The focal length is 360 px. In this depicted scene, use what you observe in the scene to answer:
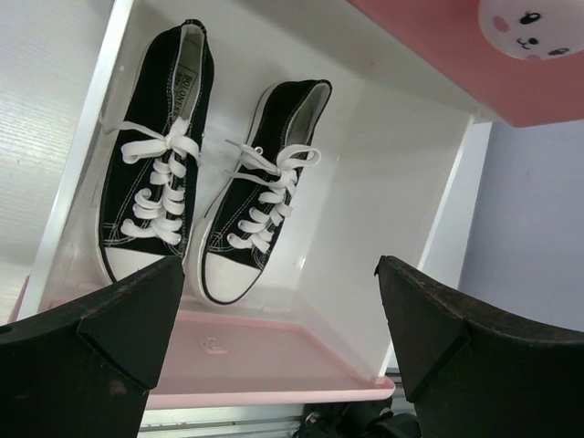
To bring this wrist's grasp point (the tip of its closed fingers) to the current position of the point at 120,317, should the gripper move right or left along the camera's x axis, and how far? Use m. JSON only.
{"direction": "left", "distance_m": 0.042}

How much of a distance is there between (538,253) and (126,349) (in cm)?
79.1

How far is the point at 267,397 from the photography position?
26.6 centimetres

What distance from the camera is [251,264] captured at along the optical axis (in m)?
0.372

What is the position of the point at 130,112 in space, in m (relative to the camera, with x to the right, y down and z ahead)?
(-0.141, -0.095, 0.304)

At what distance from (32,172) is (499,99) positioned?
42.7cm

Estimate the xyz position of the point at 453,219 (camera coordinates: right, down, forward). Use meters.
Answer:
(0.333, -0.010, 0.744)

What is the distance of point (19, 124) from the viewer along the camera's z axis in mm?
348

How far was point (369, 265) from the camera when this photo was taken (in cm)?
37.7

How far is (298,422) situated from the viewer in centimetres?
56.2

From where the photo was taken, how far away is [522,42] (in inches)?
6.15

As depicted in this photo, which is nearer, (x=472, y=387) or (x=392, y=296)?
(x=472, y=387)

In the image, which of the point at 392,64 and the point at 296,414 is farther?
the point at 296,414

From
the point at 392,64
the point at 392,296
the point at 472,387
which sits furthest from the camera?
the point at 392,64

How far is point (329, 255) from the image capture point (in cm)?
42.9

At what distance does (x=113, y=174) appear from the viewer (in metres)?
0.308

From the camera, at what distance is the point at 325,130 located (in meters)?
0.435

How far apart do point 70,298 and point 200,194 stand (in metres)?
0.157

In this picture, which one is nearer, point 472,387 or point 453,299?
point 472,387

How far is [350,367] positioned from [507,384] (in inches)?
12.72

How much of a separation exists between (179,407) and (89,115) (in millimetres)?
185

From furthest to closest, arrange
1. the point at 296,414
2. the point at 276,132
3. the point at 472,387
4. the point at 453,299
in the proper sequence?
the point at 296,414 → the point at 276,132 → the point at 453,299 → the point at 472,387

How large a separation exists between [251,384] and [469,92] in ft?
0.890

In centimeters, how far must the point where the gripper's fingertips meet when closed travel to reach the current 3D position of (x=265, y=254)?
23.4

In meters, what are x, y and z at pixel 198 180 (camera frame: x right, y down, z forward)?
(-0.101, -0.046, 0.374)

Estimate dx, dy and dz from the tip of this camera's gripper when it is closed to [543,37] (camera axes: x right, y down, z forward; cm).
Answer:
(11.2, -9.5, 0.1)

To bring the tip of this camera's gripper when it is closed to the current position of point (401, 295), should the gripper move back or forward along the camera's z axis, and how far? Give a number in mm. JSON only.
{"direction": "back", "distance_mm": 29}
